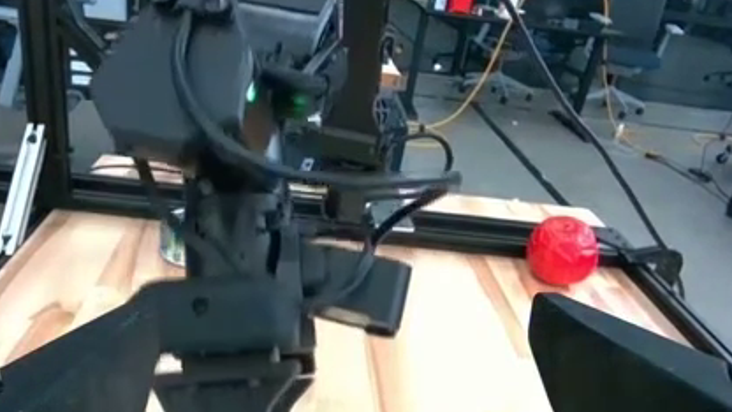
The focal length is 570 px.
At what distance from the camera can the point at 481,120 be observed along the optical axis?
4.47m

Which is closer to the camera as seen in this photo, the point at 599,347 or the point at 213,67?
the point at 599,347

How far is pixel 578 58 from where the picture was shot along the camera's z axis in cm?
465.0

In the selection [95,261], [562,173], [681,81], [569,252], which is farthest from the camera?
[681,81]

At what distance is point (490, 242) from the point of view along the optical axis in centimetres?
75.0

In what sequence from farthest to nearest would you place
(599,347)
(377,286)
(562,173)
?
(562,173), (377,286), (599,347)

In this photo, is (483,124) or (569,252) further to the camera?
(483,124)

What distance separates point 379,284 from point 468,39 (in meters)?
4.58

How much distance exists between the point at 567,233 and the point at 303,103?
0.48 metres

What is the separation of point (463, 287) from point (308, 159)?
23.2cm

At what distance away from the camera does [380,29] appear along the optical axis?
554 millimetres

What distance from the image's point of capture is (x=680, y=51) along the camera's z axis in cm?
494.6

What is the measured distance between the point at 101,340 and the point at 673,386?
7.8 centimetres

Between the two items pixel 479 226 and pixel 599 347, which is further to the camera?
pixel 479 226

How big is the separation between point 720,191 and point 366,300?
4.19m

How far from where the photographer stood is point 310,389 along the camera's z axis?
1.545 ft

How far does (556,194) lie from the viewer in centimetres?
326.8

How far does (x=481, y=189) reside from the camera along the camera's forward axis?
3209 millimetres

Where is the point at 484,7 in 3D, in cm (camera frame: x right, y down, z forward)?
(73.6, -124.4, 375.3)

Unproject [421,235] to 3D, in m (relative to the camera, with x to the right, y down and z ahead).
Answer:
(0.068, 0.037, 0.733)

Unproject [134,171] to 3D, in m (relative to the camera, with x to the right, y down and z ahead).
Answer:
(-0.328, -0.049, 0.785)

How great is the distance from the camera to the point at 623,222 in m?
3.11
